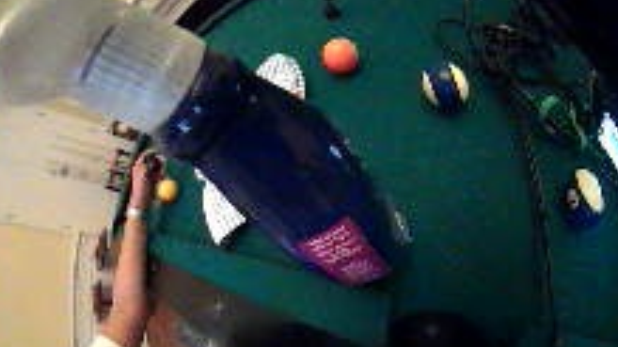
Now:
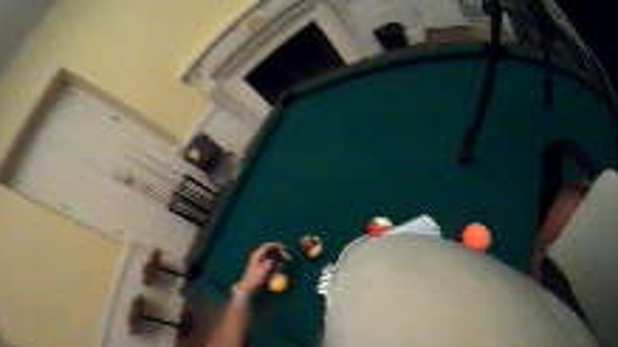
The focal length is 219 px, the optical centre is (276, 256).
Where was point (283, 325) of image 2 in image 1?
[179, 233]
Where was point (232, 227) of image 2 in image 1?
hidden
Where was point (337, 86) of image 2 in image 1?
[231, 16]
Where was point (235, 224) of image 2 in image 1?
hidden
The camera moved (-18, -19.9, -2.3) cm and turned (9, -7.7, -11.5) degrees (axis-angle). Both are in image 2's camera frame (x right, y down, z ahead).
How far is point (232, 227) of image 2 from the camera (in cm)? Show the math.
Match in image 1: hidden, so can't triangulate
Depth ≈ 96.5 cm
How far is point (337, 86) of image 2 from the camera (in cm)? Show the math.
Match in image 1: (231, 16)
Lens distortion: too large to triangulate
Depth ≈ 83.6 cm
